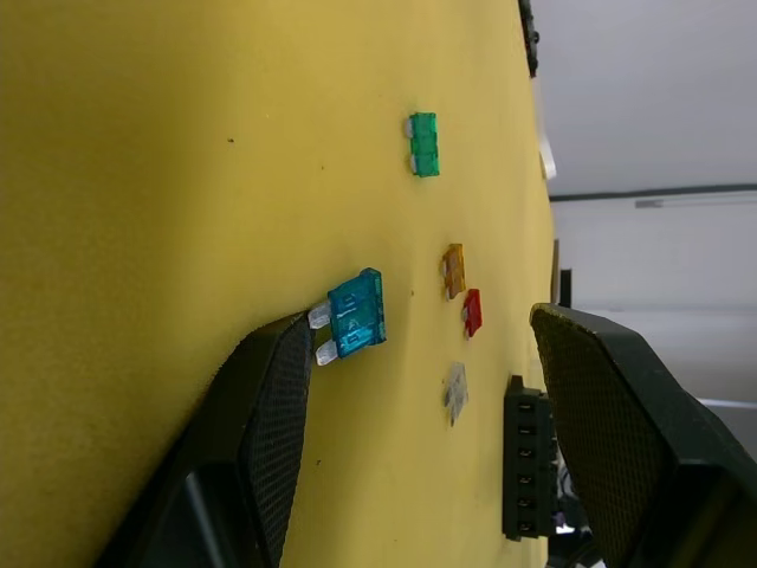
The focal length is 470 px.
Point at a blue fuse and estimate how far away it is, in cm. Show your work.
Pixel: (356, 311)
Edges: (336, 288), (360, 347)
Apparent size = √((360 − 336)² + (347 − 288)²) = 64 px
Real size ≈ 1.4 cm
Distance = focal length × real size ÷ apparent size = 470 × 1.4 ÷ 64 = 10.3 cm
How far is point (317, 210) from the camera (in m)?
0.100
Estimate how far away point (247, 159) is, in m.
0.080
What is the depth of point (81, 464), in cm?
5.6
